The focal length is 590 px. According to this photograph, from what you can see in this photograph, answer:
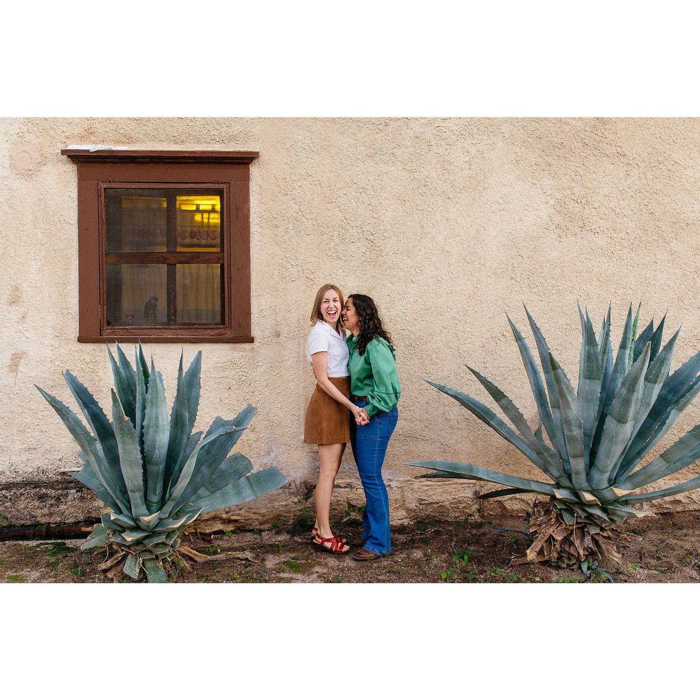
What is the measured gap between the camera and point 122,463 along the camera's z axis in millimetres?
2820

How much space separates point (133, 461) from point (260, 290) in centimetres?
148

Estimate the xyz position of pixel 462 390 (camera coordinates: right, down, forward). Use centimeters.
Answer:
(76, 28, 399)

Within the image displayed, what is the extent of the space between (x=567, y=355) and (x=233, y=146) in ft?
8.55

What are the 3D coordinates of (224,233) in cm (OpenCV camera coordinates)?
(-82, -76, 388)

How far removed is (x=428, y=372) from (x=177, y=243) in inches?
74.0

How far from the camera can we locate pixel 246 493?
124 inches

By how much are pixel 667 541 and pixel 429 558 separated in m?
1.58

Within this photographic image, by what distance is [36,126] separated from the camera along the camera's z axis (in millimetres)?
3771

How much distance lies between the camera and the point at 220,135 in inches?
152

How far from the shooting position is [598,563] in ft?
10.7

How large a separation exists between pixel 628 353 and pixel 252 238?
93.4 inches

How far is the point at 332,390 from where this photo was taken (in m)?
3.33

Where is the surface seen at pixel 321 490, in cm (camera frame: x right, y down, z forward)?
(-17, 83, 349)

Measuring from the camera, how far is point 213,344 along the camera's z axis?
387 centimetres

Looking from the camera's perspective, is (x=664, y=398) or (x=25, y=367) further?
(x=25, y=367)

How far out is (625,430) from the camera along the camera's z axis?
2930mm

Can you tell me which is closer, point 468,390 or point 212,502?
point 212,502

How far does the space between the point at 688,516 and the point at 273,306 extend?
3.16 meters

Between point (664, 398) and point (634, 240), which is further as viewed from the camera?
point (634, 240)

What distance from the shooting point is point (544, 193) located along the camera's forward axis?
3957mm
